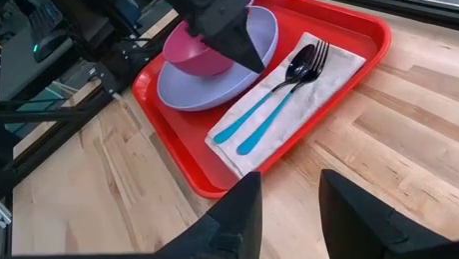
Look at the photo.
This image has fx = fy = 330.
find the forward offset of the teal-handled fork at (x=246, y=146) from the fingertips along the gripper's axis
Answer in millimetres. A rough figure will do. Answer in JSON.
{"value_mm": 312}
The spoon at (x=297, y=68), left or right of the fingertips, and how much, in millimetres? A rough figure will do. Answer in JSON. Count right as positive.
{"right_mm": 46}
would 200 millimeters of forward travel leave the gripper short of the spoon at (x=297, y=68)
Answer in JSON.
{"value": true}
Which side would I find the teal-handled fork at (x=246, y=146) on relative to my fingers, left or right? Answer in JSON.
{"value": "left"}
